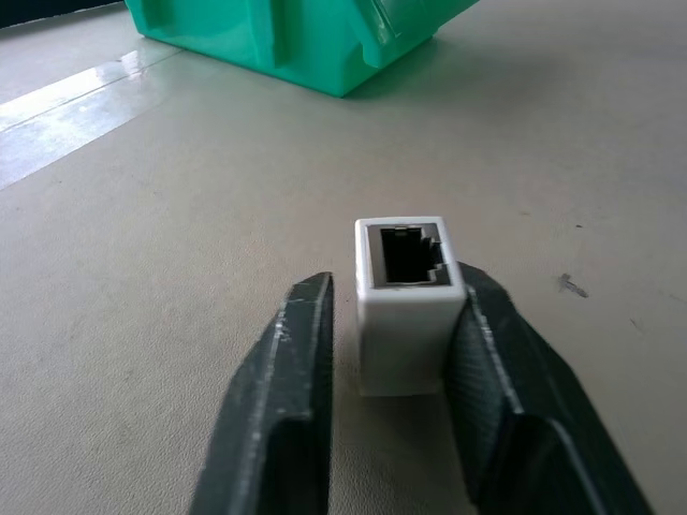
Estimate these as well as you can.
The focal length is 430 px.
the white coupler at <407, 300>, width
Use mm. About 20 mm.
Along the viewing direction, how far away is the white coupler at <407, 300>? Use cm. About 7.7 cm.
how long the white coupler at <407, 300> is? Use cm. About 3.8 cm.
